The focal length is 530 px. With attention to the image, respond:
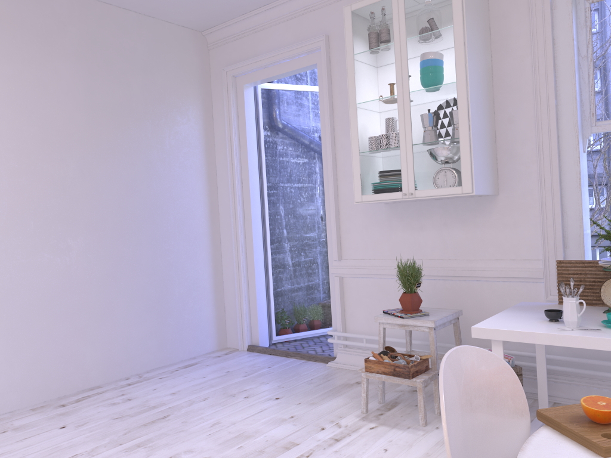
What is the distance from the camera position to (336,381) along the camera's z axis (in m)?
3.72

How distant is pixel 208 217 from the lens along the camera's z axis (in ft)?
15.9

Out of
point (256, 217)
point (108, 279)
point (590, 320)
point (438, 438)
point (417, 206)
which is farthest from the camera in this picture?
point (256, 217)

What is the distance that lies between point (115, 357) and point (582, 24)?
12.8 ft

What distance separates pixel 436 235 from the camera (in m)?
3.58

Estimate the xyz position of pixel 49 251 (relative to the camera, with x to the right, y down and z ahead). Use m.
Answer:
(-1.80, 0.16, 3.72)

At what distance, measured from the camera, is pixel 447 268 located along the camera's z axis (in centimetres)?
352

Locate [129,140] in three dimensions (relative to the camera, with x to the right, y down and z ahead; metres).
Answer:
(-1.41, -0.71, 4.24)

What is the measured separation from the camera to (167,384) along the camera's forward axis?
153 inches

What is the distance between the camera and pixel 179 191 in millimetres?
4607

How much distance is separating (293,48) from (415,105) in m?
1.48

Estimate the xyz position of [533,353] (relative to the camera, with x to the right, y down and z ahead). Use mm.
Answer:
(1362, 744, 3165)

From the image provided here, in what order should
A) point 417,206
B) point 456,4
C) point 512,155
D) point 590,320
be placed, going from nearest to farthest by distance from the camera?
point 590,320 < point 456,4 < point 512,155 < point 417,206

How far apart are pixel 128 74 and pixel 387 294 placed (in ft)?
8.81

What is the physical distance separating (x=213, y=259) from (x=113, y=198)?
112cm

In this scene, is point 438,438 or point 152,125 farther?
point 152,125

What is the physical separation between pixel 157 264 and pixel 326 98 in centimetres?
193

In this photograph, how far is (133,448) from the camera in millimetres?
2791

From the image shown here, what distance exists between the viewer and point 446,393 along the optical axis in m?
1.07

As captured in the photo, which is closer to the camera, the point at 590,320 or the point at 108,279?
the point at 590,320

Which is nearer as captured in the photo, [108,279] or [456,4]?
[456,4]

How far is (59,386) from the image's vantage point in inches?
147

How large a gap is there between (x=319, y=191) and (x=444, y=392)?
417cm
